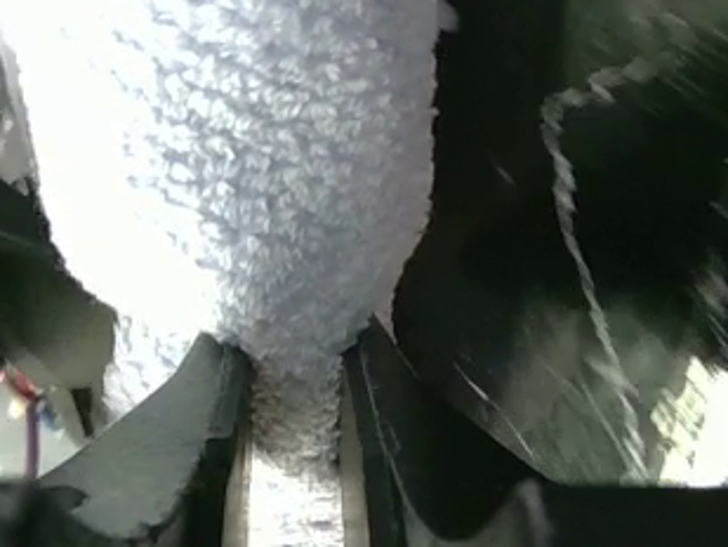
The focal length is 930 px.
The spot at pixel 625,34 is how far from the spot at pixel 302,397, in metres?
Approximately 0.066 metres
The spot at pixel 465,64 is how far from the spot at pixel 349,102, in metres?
Approximately 0.022 metres
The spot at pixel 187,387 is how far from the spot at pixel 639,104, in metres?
Approximately 0.061 metres
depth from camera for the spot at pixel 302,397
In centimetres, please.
Approximately 13.3 centimetres
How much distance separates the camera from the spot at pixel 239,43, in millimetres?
Approximately 100 millimetres
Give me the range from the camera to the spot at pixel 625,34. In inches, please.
Approximately 4.0 inches
